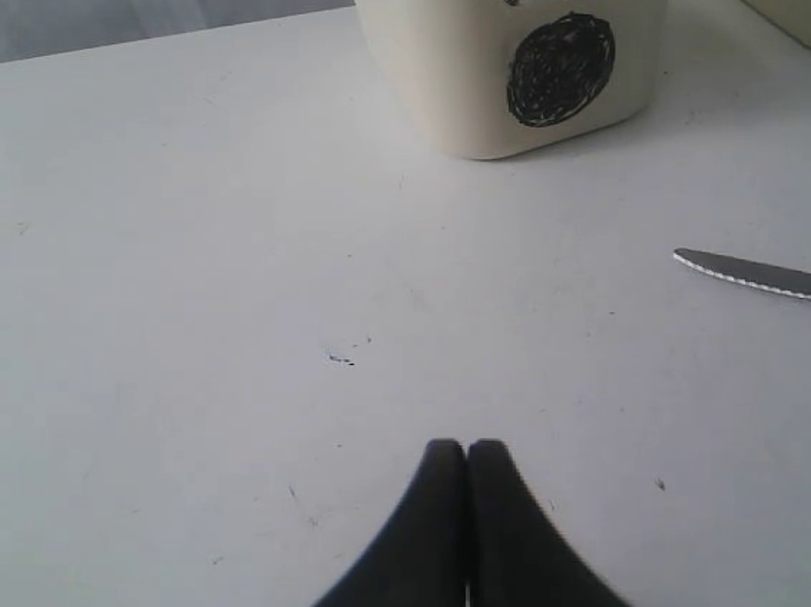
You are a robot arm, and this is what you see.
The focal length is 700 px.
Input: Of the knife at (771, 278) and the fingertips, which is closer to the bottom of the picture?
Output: the fingertips
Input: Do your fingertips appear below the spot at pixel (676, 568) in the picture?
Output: no
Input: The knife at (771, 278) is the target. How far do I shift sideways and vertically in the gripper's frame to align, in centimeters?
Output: right 14.1 centimeters / down 3.1 centimeters
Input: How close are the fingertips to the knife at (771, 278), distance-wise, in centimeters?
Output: 25.1 centimeters
